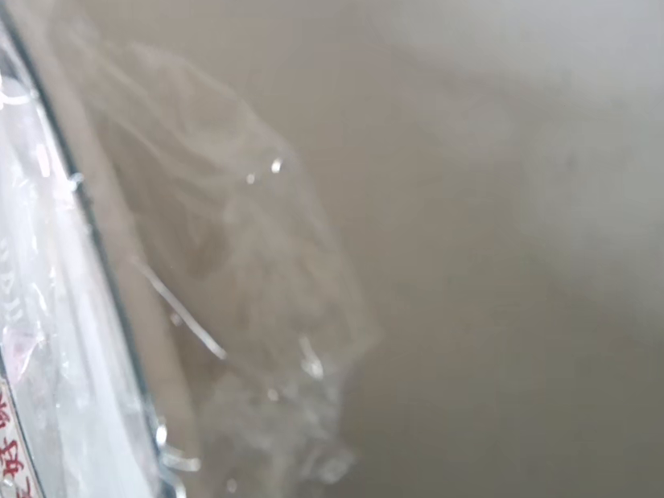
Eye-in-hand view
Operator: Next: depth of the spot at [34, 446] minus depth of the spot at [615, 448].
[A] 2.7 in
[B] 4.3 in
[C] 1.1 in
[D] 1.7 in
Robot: A
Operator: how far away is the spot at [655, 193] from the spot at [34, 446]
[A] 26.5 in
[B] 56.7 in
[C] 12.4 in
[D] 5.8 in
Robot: D
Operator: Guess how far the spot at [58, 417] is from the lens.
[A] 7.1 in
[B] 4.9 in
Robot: B
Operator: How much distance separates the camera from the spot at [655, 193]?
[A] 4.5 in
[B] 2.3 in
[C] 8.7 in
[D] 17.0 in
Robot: B
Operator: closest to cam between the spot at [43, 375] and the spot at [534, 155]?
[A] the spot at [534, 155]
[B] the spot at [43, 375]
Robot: A
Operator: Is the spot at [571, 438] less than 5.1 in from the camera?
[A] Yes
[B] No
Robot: A
